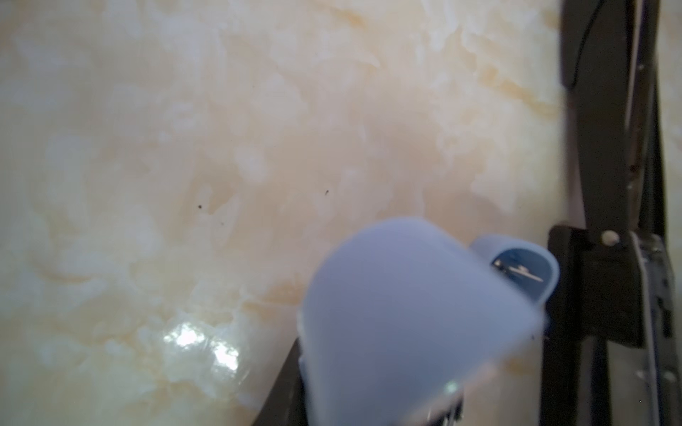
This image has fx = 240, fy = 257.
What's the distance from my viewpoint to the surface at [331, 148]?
11.3cm.
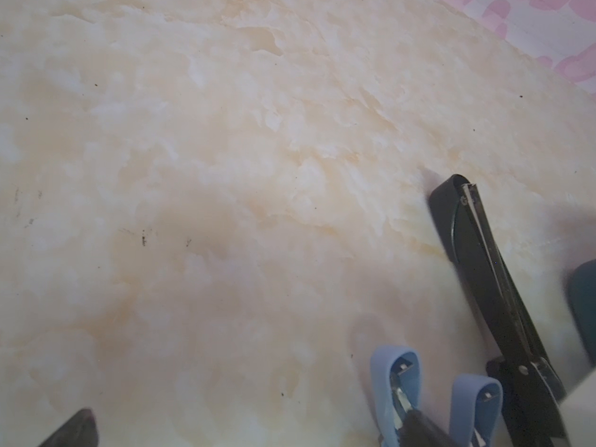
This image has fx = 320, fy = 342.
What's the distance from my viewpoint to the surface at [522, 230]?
35.1cm.
